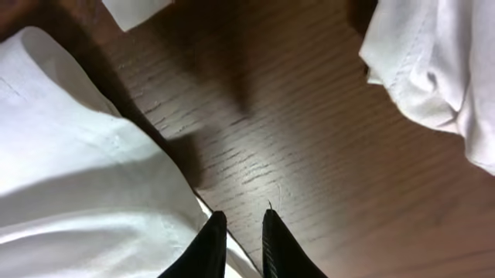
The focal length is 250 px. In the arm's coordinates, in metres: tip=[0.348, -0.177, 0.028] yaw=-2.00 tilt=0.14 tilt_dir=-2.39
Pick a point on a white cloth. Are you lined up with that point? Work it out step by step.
White cloth: pixel (427, 52)
Going straight down, the gripper lands at: (235, 169)
Offset right in the image ≈ 0.069 m
Offset up in the image ≈ 0.061 m
Image right, in the arm's axes = (cos(yaw), sin(yaw)) = (cos(-2.00), sin(-2.00)) = (-0.416, -0.909)
Image up, in the arm's axes = (-sin(yaw), cos(yaw)) = (0.909, -0.416)
Move = offset right × image right + offset up × image up = 0.069 × (-0.416, -0.909) + 0.061 × (0.909, -0.416) = (0.027, -0.088) m
Goal = tip + move = (0.348, -0.177) + (0.027, -0.088) = (0.375, -0.265) m
Distance to move = √(0.027² + (-0.088)²) = 0.092 m
Lined up (within 0.02 m)? 0.092 ≥ 0.02, so no
